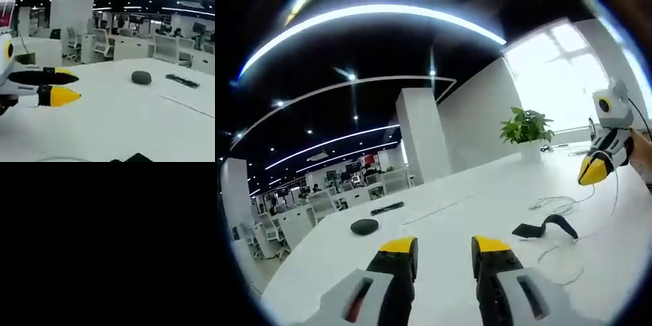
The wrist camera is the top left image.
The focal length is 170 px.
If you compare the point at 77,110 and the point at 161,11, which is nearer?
the point at 77,110

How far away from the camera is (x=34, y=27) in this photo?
516.1cm

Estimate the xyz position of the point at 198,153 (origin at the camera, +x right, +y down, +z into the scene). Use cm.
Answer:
(16.0, 12.4, 23.9)

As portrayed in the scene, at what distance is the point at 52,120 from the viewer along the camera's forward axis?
1.067 feet

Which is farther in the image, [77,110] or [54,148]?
[77,110]

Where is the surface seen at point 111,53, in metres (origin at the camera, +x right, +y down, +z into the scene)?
(0.084, -0.562, 3.410)

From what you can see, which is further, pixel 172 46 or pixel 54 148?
pixel 172 46

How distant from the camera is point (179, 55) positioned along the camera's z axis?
7.707ft

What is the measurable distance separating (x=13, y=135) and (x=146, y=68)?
0.703 metres

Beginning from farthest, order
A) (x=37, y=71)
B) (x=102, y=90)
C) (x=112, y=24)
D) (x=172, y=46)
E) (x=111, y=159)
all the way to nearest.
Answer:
(x=112, y=24) > (x=172, y=46) > (x=102, y=90) > (x=37, y=71) > (x=111, y=159)

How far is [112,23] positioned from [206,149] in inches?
212.22

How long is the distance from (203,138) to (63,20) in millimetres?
4679

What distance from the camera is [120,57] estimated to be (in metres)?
3.104

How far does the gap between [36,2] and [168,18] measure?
14.914ft

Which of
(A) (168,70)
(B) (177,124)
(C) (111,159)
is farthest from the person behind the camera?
(A) (168,70)

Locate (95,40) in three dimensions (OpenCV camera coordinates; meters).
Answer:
(-0.280, -0.915, 3.671)

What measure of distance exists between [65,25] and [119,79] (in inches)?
168.78

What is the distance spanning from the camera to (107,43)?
3374 mm

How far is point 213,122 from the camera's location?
1.137 ft

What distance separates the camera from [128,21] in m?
5.021

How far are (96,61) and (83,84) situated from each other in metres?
3.196

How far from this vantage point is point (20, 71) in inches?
10.56

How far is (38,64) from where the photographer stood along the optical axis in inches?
79.96
